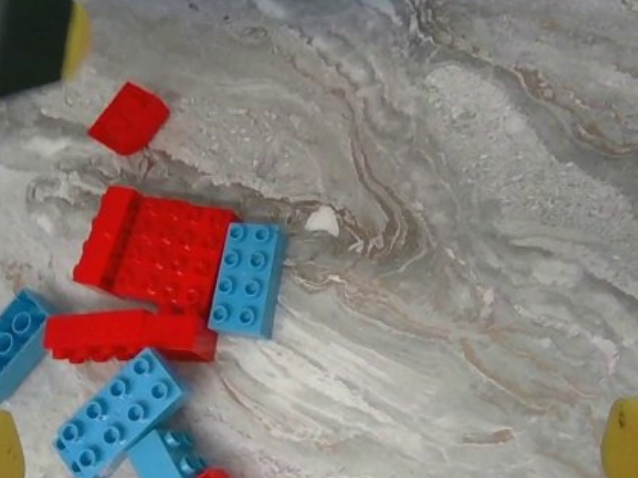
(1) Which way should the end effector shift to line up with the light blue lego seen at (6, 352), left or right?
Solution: left
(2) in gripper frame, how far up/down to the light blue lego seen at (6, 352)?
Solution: down: 16.0 cm
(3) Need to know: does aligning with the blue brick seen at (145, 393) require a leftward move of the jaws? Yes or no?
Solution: yes
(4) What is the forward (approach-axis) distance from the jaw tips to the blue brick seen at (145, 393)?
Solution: 16.6 cm
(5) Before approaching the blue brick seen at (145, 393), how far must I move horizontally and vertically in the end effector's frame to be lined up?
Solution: left: 8.3 cm, down: 14.5 cm
